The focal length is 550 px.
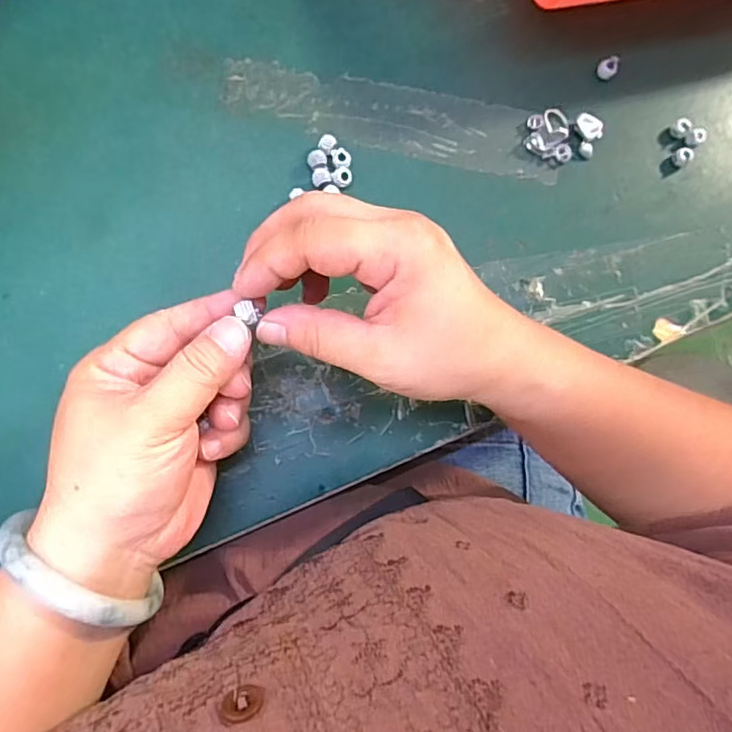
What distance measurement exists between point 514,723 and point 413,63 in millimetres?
327

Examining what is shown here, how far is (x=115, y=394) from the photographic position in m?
0.208

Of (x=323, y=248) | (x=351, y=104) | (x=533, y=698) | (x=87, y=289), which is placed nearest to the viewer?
(x=533, y=698)

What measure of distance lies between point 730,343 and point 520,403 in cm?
111.0

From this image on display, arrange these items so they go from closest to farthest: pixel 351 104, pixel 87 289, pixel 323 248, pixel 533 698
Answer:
pixel 533 698, pixel 323 248, pixel 87 289, pixel 351 104

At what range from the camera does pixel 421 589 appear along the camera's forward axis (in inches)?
7.72

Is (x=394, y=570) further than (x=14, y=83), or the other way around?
(x=14, y=83)

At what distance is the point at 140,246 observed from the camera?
0.295 meters

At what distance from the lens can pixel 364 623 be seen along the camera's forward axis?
0.620 feet

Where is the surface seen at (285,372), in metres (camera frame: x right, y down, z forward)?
(-0.043, 0.003, 0.295)

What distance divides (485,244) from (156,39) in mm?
218

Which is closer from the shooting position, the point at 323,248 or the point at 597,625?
the point at 597,625

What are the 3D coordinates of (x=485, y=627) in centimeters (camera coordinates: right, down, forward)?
(3.9, 8.4, 17.7)

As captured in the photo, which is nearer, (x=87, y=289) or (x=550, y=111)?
(x=87, y=289)

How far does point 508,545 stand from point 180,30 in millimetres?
320

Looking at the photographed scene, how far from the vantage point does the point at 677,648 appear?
161 mm

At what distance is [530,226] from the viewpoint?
32.2cm

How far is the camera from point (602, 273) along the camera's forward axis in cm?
32.3

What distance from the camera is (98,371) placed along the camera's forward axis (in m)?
0.217

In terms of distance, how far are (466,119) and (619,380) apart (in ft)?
0.593

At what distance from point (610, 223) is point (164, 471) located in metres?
0.283

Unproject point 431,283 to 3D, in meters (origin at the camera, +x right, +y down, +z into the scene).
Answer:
(0.024, -0.030, 0.201)

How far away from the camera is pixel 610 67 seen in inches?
12.95
